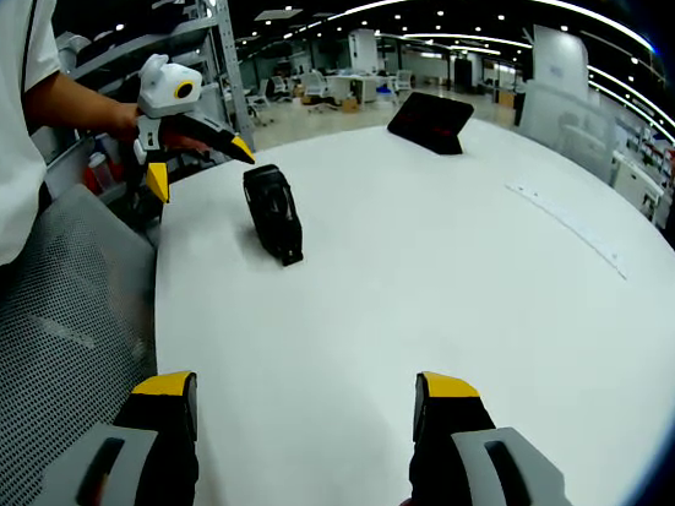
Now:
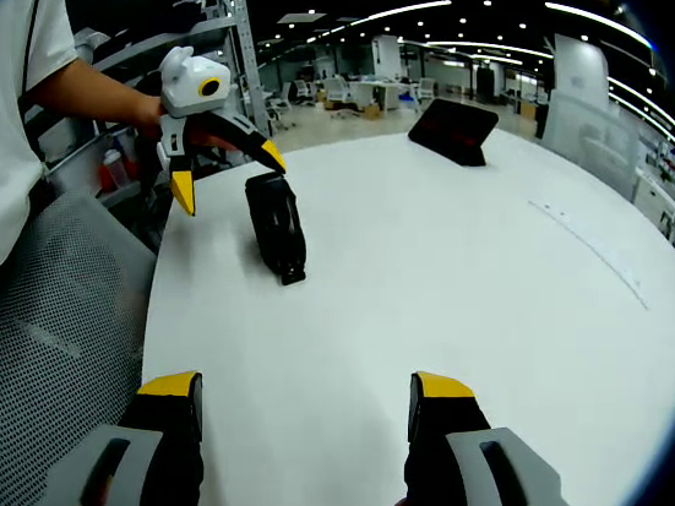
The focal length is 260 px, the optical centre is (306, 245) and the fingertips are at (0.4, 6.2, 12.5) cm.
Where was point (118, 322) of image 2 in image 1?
[126, 316]
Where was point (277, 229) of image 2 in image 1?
[276, 216]
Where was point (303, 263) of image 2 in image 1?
[300, 248]
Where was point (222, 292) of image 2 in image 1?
[225, 279]
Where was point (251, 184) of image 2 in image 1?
[249, 176]
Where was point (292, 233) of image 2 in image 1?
[289, 219]
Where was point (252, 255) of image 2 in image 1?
[251, 244]
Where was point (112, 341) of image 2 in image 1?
[120, 334]
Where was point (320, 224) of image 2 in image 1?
[311, 216]
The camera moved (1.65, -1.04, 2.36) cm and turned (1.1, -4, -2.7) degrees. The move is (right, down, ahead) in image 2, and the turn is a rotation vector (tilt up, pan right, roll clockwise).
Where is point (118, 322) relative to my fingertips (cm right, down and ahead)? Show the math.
In image 1: (126, 316)
Lens distortion: too large to triangulate
Estimated depth ≈ 21.4 cm
Right of the camera ≈ -20.0 cm
Down from the camera ≈ 8.3 cm
Offset = (right, down, depth) − fingertips = (-20.0, 8.3, 21.4) − (0.4, 6.2, 12.5) = (-20.4, 2.1, 8.9) cm
Would closing now pinch that exact spot? no
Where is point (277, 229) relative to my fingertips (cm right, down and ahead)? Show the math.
In image 1: (276, 216)
Lens distortion: small
Corrected for the turn = (276, 216) rotated by (-1.1, 4, 2.7) degrees = (296, 220)
Shift in x = 296 − 277 = 19 px
Pixels from centre = 296 − 306 = -10 px
Depth = (focal length × move right − pixels from centre × move ahead) / shift = (260 × 1.65 − (-10) × 2.36) / 19 = (429 − (-23.6)) / 19 = 452.6 / 19 = 23.8 cm
Right of the camera = (x − centre x) × depth / focal length = (277 − 306) × 23.8 / 260 = -2.7 cm
Down from the camera = (y − centre y) × depth / focal length = (229 − 245) × 23.8 / 260 = -1.5 cm
Offset = (right, down, depth) − fingertips = (-2.7, -1.5, 23.8) − (0.4, 6.2, 12.5) = (-3.1, -7.7, 11.3) cm
Would closing now pinch that exact spot? no
